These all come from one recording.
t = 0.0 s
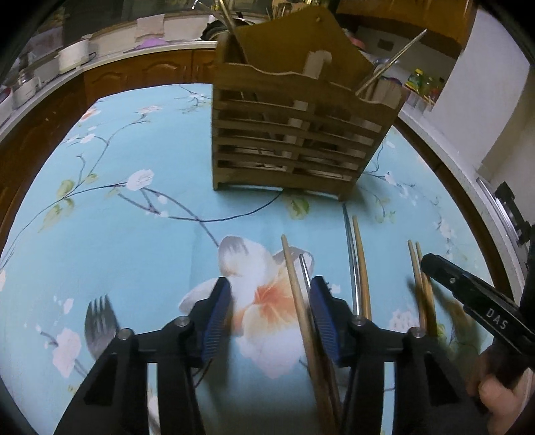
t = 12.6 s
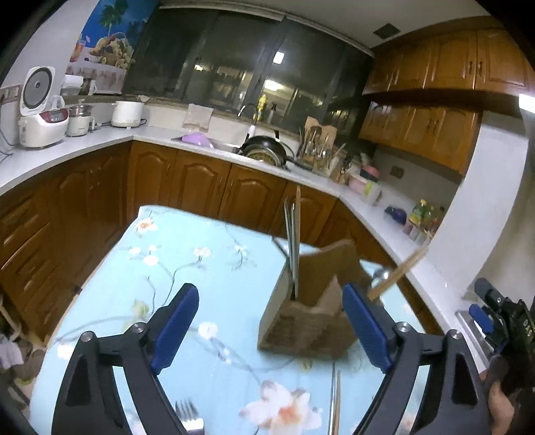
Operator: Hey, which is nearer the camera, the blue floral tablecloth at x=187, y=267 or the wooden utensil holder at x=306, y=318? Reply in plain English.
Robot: Measured from the camera, the closer of the blue floral tablecloth at x=187, y=267 and the wooden utensil holder at x=306, y=318 is the wooden utensil holder.
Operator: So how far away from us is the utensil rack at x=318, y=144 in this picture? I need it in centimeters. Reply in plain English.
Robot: As far as I can tell, the utensil rack at x=318, y=144 is 145.8 cm from the camera.
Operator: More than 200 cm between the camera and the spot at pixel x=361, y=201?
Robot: No
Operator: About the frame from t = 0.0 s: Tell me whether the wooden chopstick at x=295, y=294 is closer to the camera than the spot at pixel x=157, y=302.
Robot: No
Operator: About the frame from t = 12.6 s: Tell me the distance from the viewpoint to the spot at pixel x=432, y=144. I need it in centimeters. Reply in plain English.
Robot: Measured from the camera, the spot at pixel x=432, y=144 is 81.7 cm away.
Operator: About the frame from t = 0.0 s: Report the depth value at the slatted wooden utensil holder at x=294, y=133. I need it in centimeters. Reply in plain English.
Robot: Seen from the camera, the slatted wooden utensil holder at x=294, y=133 lies at a depth of 14.0 cm.
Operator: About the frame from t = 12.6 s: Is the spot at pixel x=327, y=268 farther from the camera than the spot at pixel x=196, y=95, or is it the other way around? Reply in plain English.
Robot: Measured from the camera, the farther of the spot at pixel x=327, y=268 and the spot at pixel x=196, y=95 is the spot at pixel x=196, y=95.
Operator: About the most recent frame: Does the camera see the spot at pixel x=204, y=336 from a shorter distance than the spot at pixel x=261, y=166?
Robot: Yes
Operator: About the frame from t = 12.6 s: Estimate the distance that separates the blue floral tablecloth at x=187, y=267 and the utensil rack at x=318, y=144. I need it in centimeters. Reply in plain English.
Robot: The actual distance between the blue floral tablecloth at x=187, y=267 and the utensil rack at x=318, y=144 is close to 141.1 cm.
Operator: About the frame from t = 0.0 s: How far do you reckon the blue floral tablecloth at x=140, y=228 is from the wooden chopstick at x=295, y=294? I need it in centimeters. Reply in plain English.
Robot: The wooden chopstick at x=295, y=294 lies at a distance from the blue floral tablecloth at x=140, y=228 of about 13.3 cm.
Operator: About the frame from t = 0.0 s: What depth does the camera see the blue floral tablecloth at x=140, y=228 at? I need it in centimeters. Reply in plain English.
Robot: Looking through the camera, the blue floral tablecloth at x=140, y=228 is about 14.4 cm away.
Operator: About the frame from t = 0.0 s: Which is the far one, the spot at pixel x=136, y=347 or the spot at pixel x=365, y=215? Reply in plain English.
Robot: Given the spot at pixel x=136, y=347 and the spot at pixel x=365, y=215, the farther one from the lens is the spot at pixel x=365, y=215.
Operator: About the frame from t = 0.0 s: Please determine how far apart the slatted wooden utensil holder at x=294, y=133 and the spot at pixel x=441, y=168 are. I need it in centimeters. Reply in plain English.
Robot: As the crow flies, the slatted wooden utensil holder at x=294, y=133 to the spot at pixel x=441, y=168 is 51.1 cm.
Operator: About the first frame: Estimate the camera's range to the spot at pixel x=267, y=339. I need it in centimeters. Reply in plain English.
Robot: The range from the camera to the spot at pixel x=267, y=339 is 12.1 cm.
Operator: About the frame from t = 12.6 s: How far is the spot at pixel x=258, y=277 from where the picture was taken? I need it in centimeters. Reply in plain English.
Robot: Relative to the camera, the spot at pixel x=258, y=277 sits at a depth of 40.8 cm.
